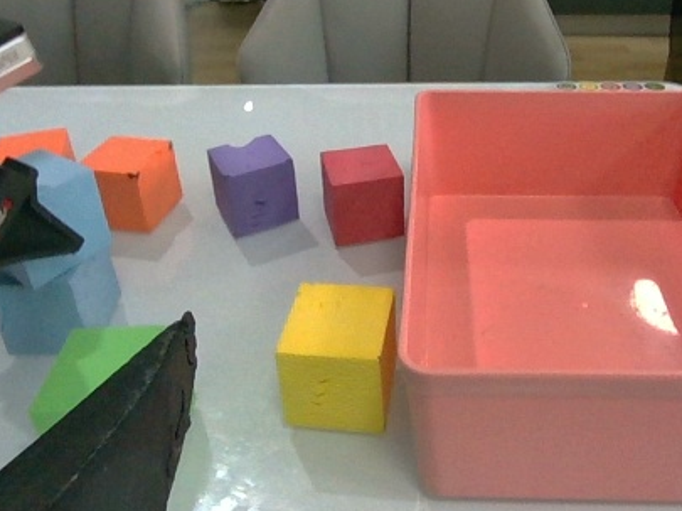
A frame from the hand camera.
### Give the along-axis distance from the fingertip plane to the dusty blue block located at (37,317).
(A) 26.1 cm (B) 16.2 cm
A

### The pale blue block located at (71,196) is on the left or the right of the end effector?
(A) right (B) left
B

### How far should the end effector advance along its axis to be level with the pale blue block located at (71,196)?
(A) 28.5 cm (B) 49.4 cm
A

### Should the TCP slide left or right to align with the dusty blue block located at (37,317)?
(A) right (B) left
B

